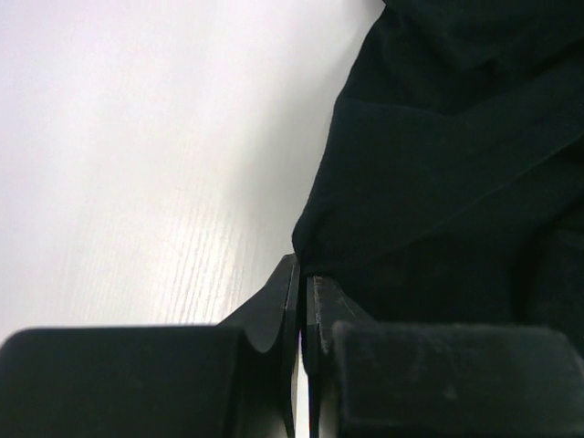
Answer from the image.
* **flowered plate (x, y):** No flowered plate visible
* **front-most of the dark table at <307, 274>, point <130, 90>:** Not visible
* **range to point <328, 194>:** 8.1 in
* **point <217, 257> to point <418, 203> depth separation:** 2.3 in
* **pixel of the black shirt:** <487, 164>
